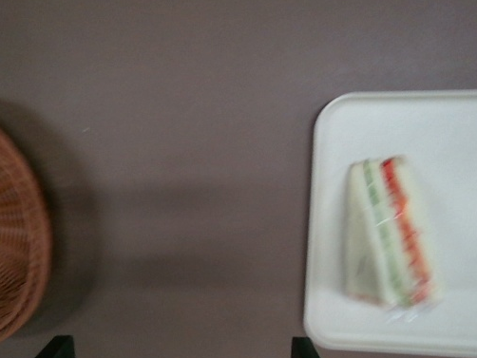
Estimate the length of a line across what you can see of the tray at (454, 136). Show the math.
Actual span ≈ 27.1 cm
Edges: (409, 92), (409, 352)
Span in the image = 352 - 92 = 260 px
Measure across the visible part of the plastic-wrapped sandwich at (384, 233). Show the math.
Actual span ≈ 7.3 cm
Edges: (346, 237), (425, 229)
Span in the image = sqrt((425 - 346)^2 + (237 - 229)^2) = 79 px
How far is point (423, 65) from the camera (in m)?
0.335
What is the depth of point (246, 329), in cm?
42.3
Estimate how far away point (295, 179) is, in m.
0.375
